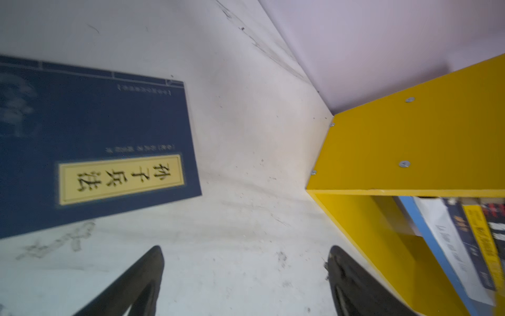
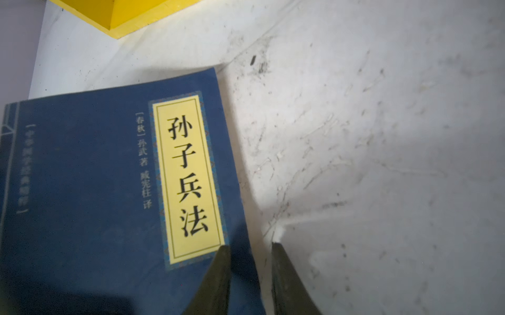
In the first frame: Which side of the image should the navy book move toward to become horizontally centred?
Right.

